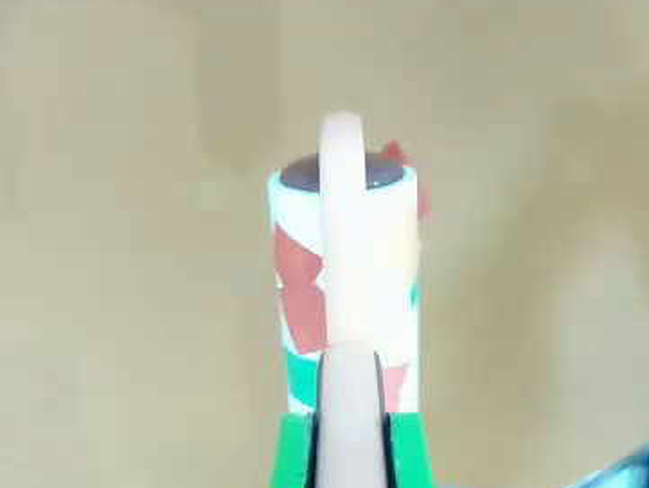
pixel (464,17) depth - 40.0 centimeters
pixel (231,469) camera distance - 42.4 centimeters
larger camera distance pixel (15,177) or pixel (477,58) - Pixel (477,58)
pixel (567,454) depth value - 58.8 centimeters
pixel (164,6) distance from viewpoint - 32.0 centimeters
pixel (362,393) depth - 14.3 centimeters
